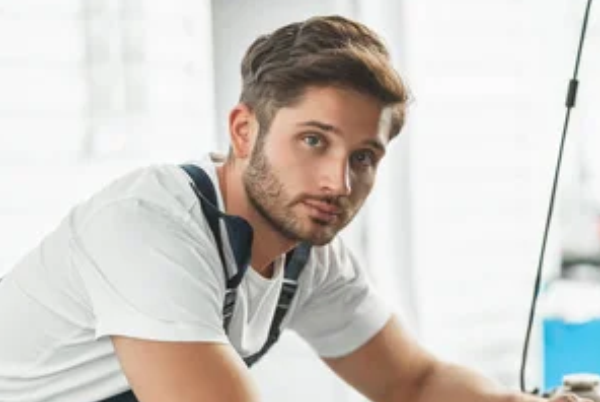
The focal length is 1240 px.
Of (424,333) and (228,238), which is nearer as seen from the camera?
(228,238)

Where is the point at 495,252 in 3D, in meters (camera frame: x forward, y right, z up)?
(6.63, 1.05, -0.28)

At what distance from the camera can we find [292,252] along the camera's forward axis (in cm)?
252

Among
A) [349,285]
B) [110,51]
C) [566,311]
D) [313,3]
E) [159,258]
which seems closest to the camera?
[159,258]

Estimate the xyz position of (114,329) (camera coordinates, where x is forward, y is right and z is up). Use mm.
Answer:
(2003, -301, -209)

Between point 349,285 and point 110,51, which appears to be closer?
point 349,285

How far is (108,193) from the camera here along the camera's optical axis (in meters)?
2.23

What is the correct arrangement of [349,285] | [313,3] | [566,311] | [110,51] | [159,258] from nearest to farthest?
[159,258] < [349,285] < [110,51] < [313,3] < [566,311]

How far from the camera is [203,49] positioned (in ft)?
16.6

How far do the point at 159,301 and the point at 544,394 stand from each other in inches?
39.2

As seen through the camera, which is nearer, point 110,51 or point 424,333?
point 110,51

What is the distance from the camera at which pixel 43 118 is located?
446cm

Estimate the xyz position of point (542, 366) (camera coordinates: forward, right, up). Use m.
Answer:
(6.31, 1.25, -0.85)

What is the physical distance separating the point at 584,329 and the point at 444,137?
121cm

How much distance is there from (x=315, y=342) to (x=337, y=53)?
0.78m

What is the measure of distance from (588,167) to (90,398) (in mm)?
7335

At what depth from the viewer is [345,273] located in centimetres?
266

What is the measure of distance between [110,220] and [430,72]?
4.31m

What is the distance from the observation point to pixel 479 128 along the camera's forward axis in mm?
6597

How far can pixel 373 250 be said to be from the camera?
6117mm

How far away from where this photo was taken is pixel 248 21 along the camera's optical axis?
6.07 meters

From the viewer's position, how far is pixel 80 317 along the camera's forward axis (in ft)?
7.20

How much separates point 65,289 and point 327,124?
557 millimetres
